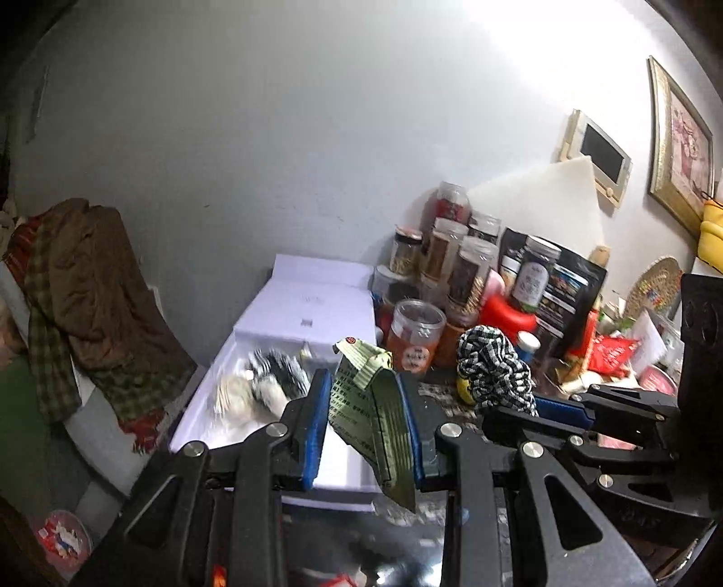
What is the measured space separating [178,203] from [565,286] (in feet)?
2.959

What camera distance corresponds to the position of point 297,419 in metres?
0.085

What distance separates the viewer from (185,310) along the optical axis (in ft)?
2.446

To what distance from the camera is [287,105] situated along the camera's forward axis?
1.535 ft

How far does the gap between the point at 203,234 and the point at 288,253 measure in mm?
250

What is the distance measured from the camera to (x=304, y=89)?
0.447 meters

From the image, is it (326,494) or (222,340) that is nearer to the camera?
(326,494)

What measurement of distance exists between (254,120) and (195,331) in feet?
2.120

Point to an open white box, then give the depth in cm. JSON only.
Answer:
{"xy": [316, 298], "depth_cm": 52.8}

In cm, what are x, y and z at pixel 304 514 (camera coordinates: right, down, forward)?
(-6.0, 22.5, 23.2)

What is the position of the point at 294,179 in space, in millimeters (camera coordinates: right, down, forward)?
(-144, -274, 548)

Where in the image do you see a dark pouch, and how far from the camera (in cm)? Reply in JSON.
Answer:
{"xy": [561, 285], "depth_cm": 39.9}

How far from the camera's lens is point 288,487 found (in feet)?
0.214

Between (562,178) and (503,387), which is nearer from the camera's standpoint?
(503,387)

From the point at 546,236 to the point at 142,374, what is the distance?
1.108 m

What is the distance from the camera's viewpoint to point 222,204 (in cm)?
58.4

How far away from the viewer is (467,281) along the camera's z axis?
416 mm

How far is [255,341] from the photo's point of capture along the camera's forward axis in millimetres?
406

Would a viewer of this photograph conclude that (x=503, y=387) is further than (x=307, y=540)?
No
